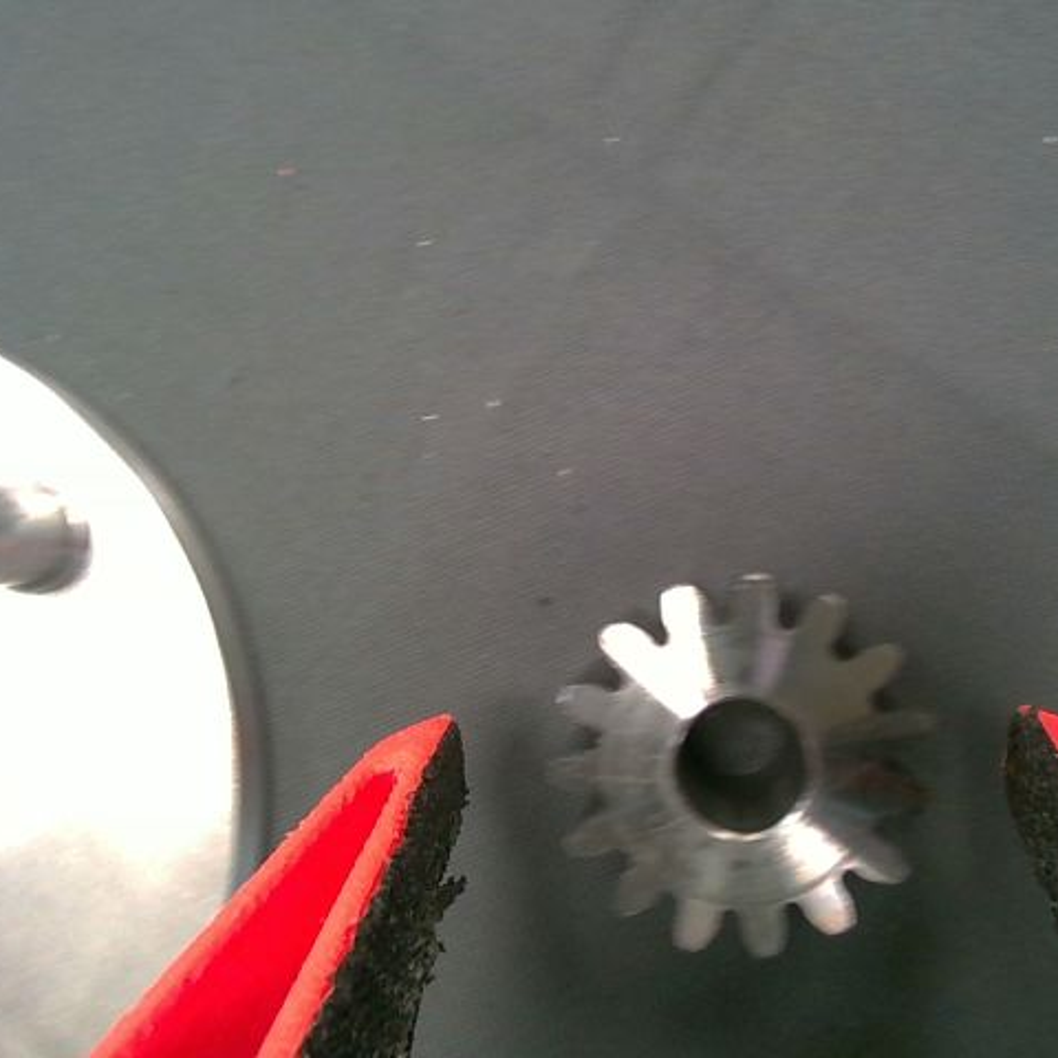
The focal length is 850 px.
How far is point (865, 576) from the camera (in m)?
0.12
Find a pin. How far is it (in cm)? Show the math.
Location: (14, 538)
Opposite edges: (15, 590), (23, 489)
Span in pixels = sqrt((23 - 15)**2 + (590 - 489)**2) = 101 px
Physical span ~ 1.3 cm
Distance from the camera = focal length * physical span / span in pixels = 850 * 1.3 / 101 = 10.9 cm
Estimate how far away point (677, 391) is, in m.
0.12
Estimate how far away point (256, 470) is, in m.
0.12
